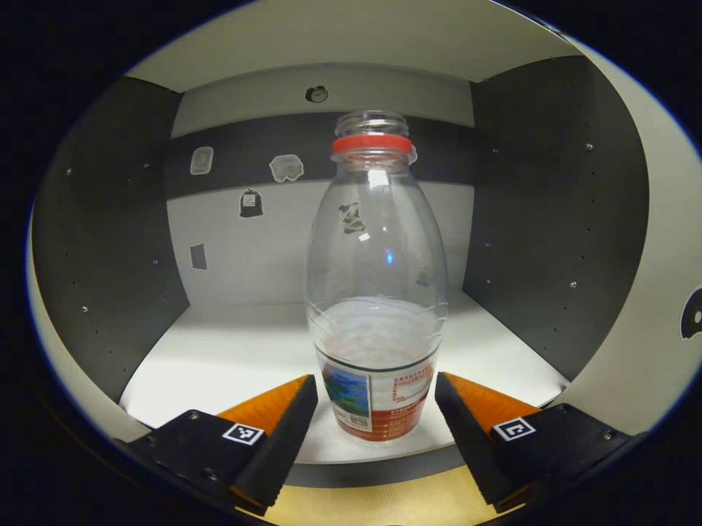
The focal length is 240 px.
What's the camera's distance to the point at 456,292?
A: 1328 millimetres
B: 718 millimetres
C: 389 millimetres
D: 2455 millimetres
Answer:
C: 389 millimetres
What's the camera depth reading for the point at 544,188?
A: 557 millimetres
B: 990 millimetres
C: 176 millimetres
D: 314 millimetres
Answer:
C: 176 millimetres
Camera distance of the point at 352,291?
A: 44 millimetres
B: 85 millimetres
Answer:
B: 85 millimetres
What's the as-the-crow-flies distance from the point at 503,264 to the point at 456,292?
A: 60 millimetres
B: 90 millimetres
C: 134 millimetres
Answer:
C: 134 millimetres
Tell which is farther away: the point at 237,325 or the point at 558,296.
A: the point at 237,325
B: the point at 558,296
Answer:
A: the point at 237,325
